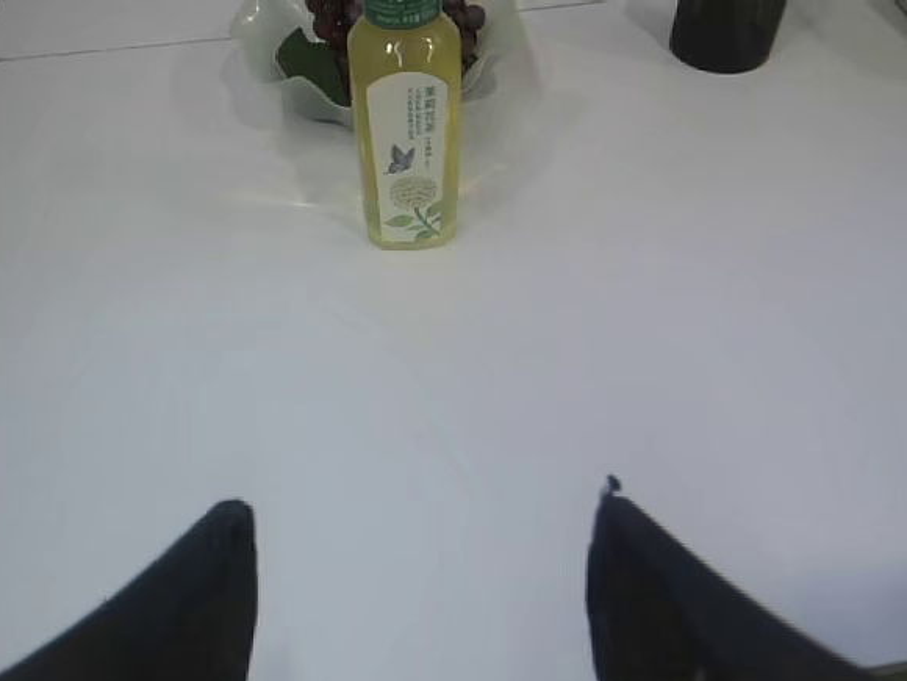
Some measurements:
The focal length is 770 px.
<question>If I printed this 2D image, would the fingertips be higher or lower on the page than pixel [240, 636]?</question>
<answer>Higher</answer>
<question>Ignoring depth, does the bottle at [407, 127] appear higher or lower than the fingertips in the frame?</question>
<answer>Higher</answer>
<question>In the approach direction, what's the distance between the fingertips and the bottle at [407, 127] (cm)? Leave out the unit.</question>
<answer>34.4</answer>
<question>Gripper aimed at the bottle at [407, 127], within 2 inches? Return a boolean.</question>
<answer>True</answer>
